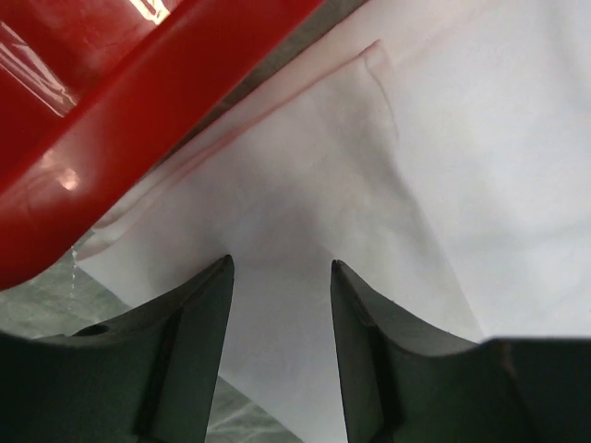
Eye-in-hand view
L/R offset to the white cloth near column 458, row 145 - Right: 3 inches
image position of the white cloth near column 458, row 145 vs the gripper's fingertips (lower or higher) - Higher
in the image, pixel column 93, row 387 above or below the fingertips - Below
